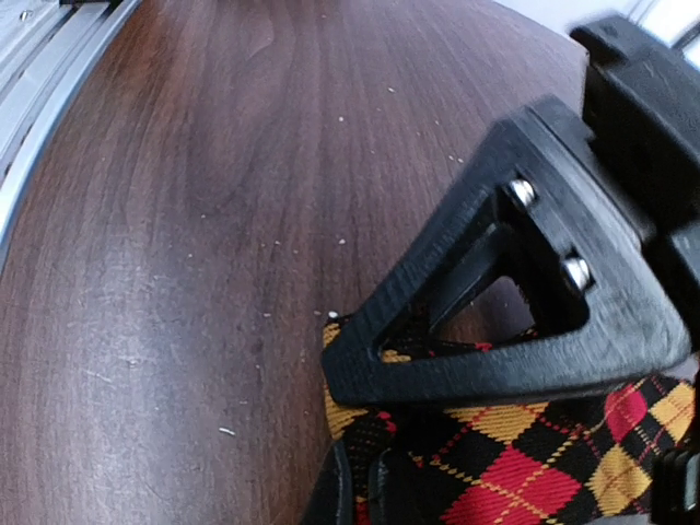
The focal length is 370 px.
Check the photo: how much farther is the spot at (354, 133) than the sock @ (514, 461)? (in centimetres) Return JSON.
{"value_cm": 6.5}
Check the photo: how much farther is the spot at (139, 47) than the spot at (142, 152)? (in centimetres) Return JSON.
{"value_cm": 3.1}
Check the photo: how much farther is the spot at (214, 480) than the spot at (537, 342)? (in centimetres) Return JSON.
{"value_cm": 2.1}
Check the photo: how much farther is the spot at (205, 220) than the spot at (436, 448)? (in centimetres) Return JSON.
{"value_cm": 2.1}
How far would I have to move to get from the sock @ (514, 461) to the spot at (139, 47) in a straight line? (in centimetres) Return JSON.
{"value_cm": 25.7}
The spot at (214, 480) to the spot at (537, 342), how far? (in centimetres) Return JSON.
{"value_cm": 8.7}
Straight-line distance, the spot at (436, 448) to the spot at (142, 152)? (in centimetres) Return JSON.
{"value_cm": 15.0}
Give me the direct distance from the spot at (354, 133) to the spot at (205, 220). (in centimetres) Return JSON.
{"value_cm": 8.2}
